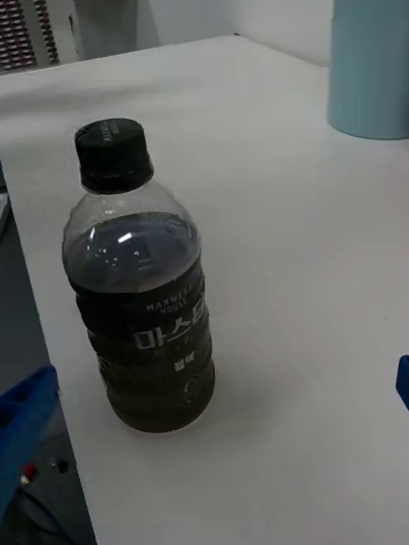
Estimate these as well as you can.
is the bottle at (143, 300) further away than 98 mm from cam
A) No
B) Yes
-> B
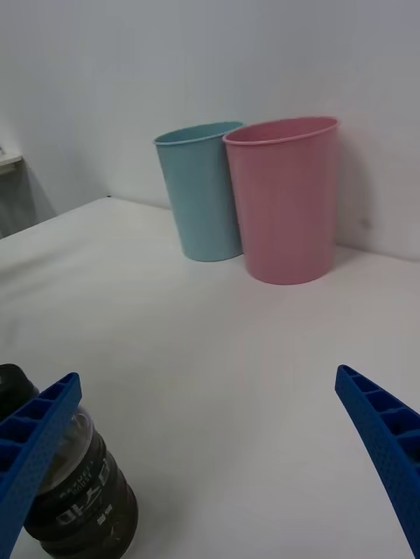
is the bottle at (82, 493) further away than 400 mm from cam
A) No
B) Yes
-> A
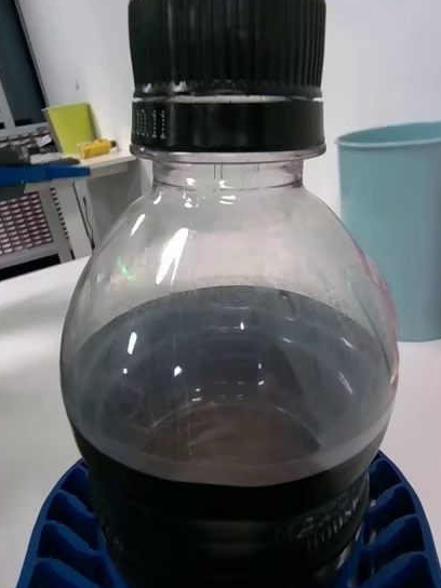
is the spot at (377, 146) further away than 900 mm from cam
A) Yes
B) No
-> B
